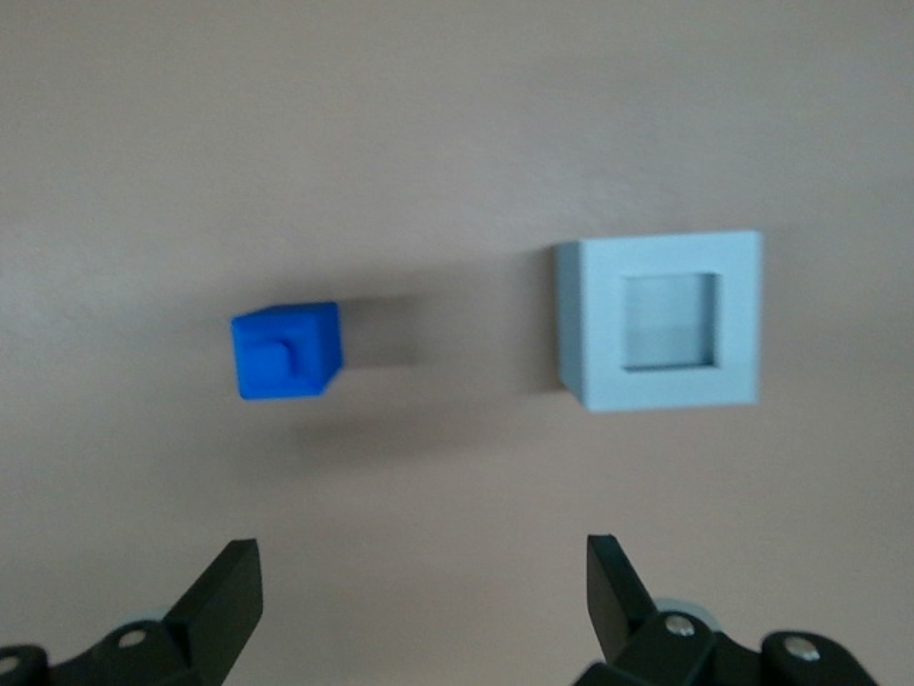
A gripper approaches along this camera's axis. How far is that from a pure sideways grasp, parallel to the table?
81 degrees

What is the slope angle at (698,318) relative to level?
7 degrees

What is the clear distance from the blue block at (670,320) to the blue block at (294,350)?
134 millimetres

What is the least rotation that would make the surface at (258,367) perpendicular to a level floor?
87 degrees

